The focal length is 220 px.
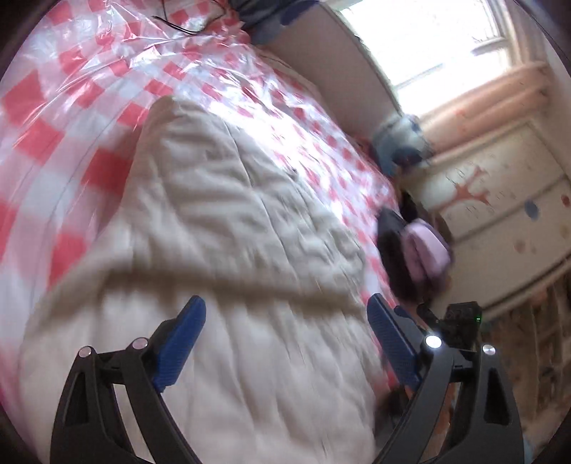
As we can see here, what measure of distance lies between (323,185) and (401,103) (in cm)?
111.4

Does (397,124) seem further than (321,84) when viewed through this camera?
Yes

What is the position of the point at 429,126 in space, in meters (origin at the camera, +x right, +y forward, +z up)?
(0.947, 1.090, 0.748)

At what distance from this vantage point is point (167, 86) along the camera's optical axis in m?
0.267

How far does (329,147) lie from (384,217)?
389 mm

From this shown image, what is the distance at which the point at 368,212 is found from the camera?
90.5 centimetres

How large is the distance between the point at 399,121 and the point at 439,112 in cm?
31.4

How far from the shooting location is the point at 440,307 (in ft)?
4.308

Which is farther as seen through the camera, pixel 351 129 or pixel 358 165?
pixel 351 129

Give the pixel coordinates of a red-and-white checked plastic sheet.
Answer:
(107, 71)

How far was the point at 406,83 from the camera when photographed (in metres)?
1.034

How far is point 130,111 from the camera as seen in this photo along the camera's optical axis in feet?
0.647

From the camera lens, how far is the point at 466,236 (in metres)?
1.304

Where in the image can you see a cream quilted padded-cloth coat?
(228, 250)

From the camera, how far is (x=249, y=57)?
55.4 cm

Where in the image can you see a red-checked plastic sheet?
(89, 107)

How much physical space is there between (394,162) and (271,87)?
1.099 meters

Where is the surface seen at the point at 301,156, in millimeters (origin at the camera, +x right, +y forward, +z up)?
(41, 589, 232)

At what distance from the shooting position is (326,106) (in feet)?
3.477

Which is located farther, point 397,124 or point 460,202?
point 460,202
